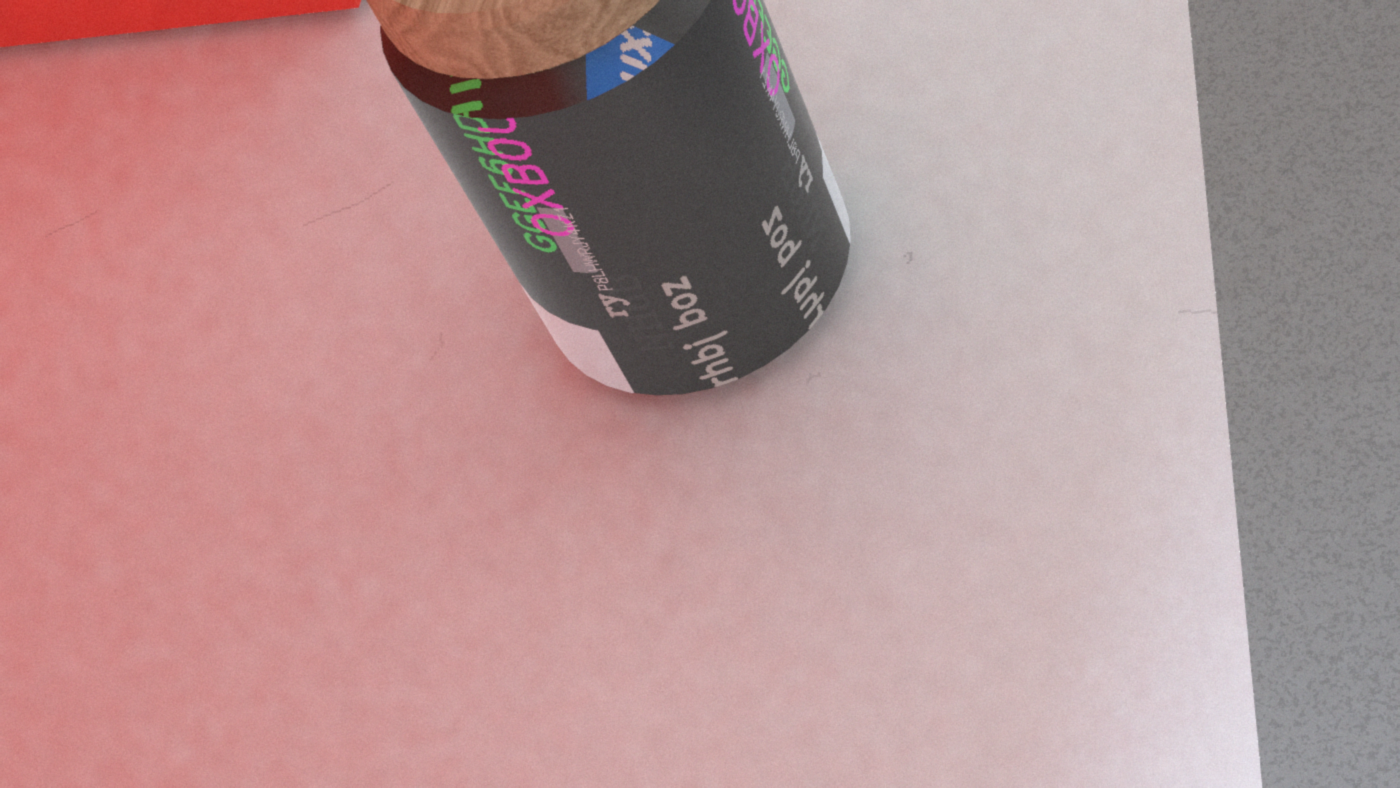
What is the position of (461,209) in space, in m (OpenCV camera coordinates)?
(-0.051, -0.040, 0.474)

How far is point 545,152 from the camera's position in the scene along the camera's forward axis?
0.364 m

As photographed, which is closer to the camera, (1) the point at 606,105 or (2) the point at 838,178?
(1) the point at 606,105

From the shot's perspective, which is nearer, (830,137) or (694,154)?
(694,154)

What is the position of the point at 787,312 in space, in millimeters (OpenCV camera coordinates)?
(16, -15, 411)

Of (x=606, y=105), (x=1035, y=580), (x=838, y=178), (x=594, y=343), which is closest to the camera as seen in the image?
(x=606, y=105)

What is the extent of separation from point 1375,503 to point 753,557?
2.339 ft

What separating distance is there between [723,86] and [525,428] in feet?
0.311

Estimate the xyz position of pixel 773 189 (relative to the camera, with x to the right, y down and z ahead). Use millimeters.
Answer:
(13, -36, 392)

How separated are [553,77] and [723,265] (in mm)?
55

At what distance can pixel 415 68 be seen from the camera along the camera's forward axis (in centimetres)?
36.8

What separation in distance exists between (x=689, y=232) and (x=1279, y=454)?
2.451 feet

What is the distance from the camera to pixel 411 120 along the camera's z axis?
0.495 m

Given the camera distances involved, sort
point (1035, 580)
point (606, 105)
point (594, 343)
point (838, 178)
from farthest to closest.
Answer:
point (838, 178) → point (594, 343) → point (1035, 580) → point (606, 105)

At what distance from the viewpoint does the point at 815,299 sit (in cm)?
41.6

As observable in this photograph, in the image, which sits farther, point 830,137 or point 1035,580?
point 830,137

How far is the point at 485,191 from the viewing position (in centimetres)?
38.2

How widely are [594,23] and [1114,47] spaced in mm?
139

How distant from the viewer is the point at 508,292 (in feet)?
1.497

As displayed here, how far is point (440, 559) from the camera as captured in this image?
422 millimetres

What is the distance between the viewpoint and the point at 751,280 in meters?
0.400

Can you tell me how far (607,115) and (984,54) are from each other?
122 mm

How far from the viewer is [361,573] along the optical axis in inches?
16.77
